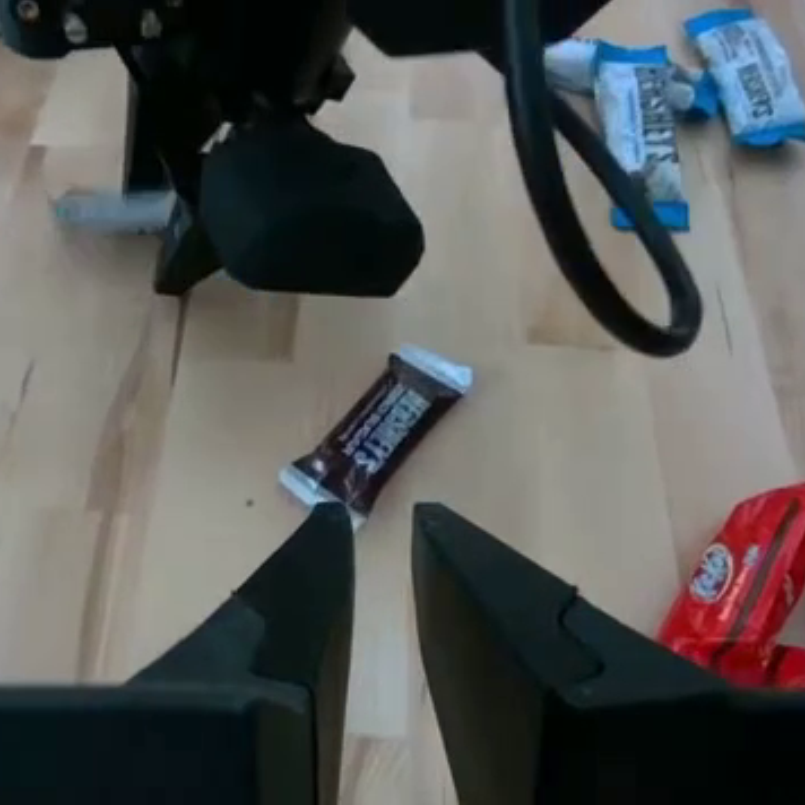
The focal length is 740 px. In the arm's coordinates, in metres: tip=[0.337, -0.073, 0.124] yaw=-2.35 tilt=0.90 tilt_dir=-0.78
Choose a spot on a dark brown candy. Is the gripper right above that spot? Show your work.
Dark brown candy: pixel (347, 469)
Where the gripper would land: (349, 692)
Offset right in the image ≈ 0.000 m
Offset up in the image ≈ 0.069 m
Image right, in the arm's axes = (cos(yaw), sin(yaw)) = (cos(-2.35), sin(-2.35)) = (-0.703, -0.711)
Image up, in the arm's axes = (-sin(yaw), cos(yaw)) = (0.711, -0.703)
Move = offset right * image right + offset up * image up = 0.000 * (-0.703, -0.711) + 0.069 * (0.711, -0.703) = (0.049, -0.049) m
New position = tip + move = (0.337, -0.073) + (0.049, -0.049) = (0.386, -0.122) m
Length of the move = sqrt(0.049^2 + (-0.049)^2) = 0.069 m
Lined up (within 0.02 m)? 0.069 >= 0.02, so no
